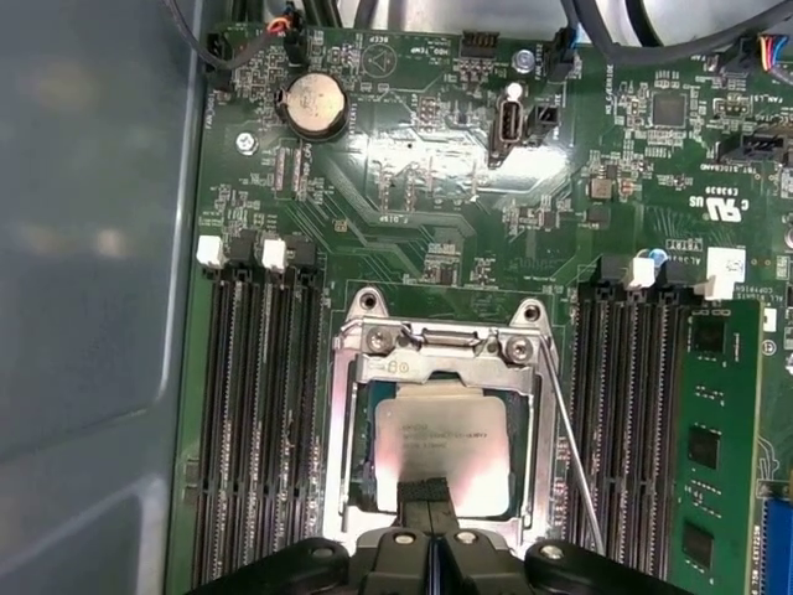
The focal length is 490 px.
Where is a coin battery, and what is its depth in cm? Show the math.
Position in the image: (312, 102)
Opposite edges: (290, 80), (341, 131)
Size in pixels = √((341 - 290)² + (131 - 80)²) = 72 px
Actual size ≈ 2.4 cm
Depth = focal length × actual size / size in pixels = 490 × 2.4 / 72 = 16.3 cm
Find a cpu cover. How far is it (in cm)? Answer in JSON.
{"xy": [434, 343], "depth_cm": 16.3}
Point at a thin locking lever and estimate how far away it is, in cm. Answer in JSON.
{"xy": [569, 434], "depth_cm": 16.4}
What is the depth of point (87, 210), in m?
0.118
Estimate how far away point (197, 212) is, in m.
0.171
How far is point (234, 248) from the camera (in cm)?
15.3
